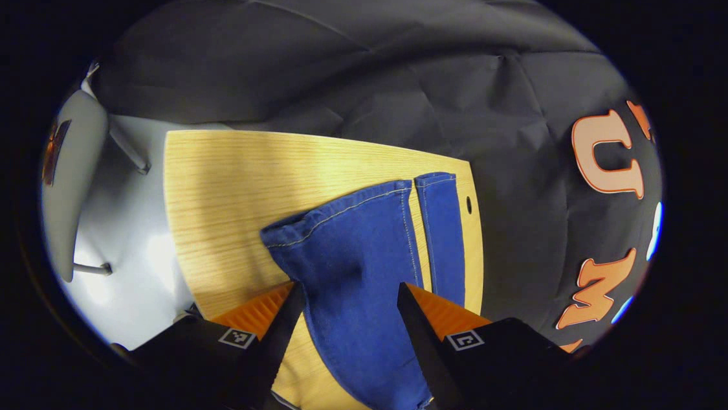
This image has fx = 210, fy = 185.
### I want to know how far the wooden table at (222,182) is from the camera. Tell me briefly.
That's 0.115 m.

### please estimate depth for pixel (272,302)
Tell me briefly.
Looks like 0.105 m.

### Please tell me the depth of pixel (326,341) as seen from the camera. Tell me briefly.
Roughly 0.150 m from the viewpoint.

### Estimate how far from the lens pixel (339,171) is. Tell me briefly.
0.198 m, roughly.

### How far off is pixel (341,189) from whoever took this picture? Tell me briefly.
It's 0.197 m away.

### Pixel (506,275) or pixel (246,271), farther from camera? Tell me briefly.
Pixel (506,275), it's more distant.

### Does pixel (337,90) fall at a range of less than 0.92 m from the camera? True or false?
true

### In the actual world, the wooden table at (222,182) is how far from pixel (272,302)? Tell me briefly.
I get 0.095 m.

